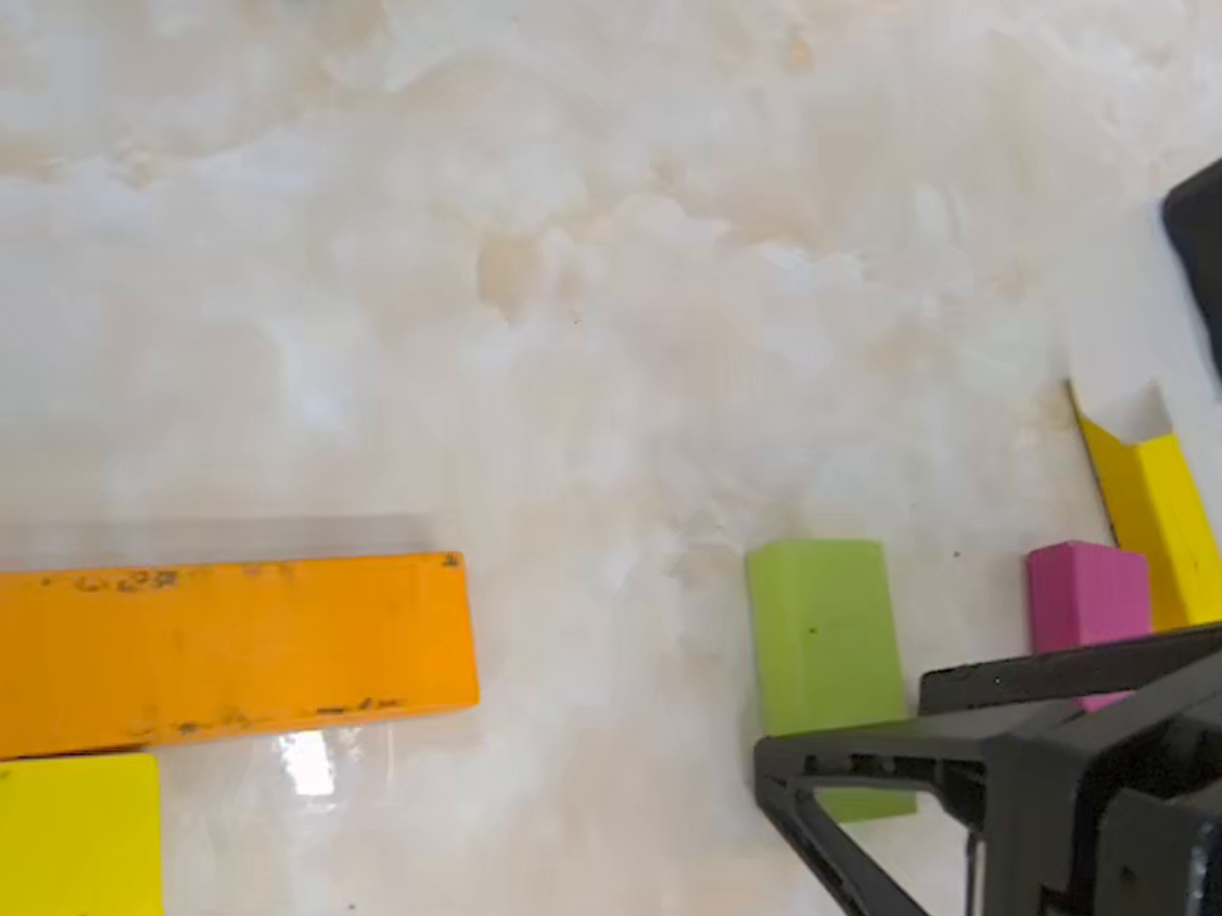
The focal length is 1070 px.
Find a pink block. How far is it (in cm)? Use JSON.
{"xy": [1085, 583], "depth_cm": 27.7}
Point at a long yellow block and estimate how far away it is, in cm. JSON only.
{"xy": [54, 822], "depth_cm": 16.9}
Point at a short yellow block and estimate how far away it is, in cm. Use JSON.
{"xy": [1149, 491], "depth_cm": 29.6}
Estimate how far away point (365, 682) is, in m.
0.194
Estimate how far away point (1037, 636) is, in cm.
28.6
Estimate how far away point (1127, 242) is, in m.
0.149
